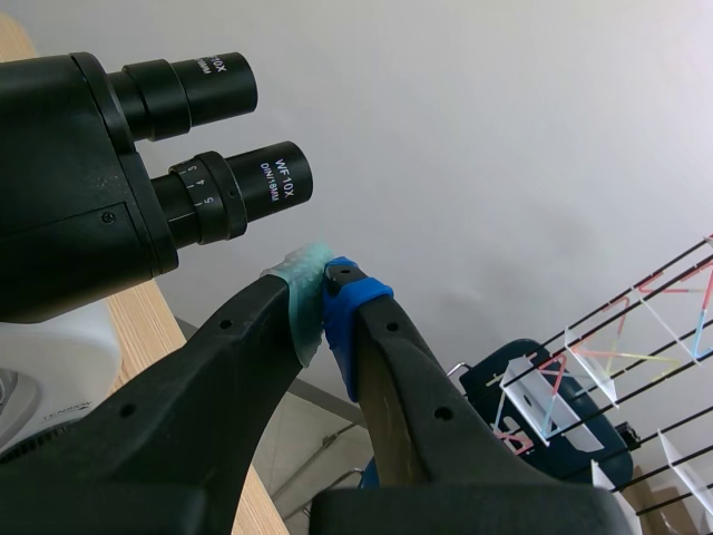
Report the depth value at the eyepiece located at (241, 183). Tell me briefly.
17.0 centimetres or so.
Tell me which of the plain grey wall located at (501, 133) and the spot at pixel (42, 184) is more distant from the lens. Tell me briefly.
It would be the plain grey wall located at (501, 133).
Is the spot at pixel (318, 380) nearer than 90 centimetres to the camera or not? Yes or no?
no
